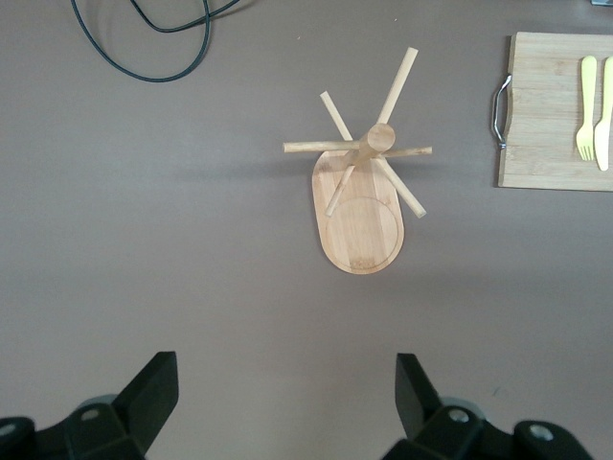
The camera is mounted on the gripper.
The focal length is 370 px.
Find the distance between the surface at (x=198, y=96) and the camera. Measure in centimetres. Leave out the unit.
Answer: 59.7
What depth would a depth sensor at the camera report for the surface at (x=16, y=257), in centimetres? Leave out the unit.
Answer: 62.3
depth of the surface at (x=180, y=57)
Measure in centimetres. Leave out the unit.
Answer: 59.0
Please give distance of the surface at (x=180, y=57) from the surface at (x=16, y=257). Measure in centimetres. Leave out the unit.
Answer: 43.3
